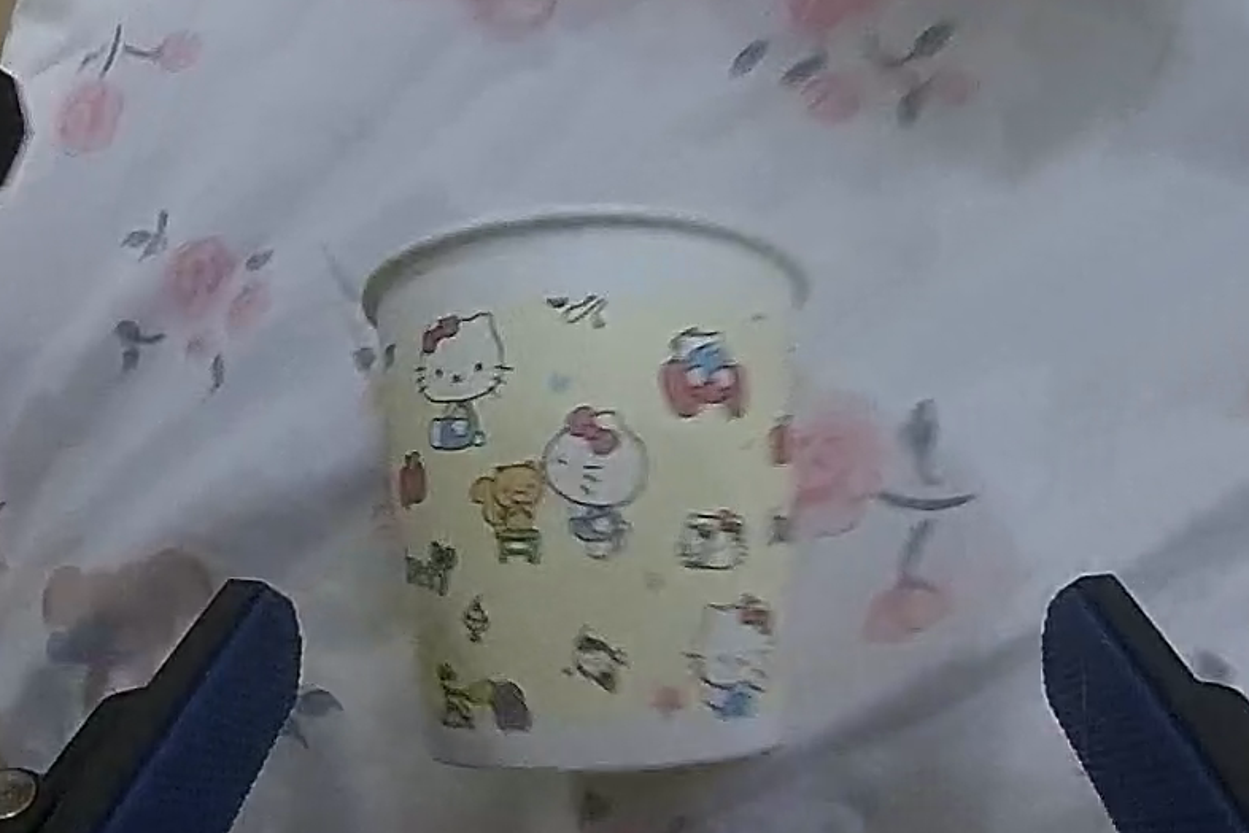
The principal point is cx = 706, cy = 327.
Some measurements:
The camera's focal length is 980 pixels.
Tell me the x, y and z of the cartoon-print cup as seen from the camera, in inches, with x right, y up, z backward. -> -0.4, -0.9, -4.7
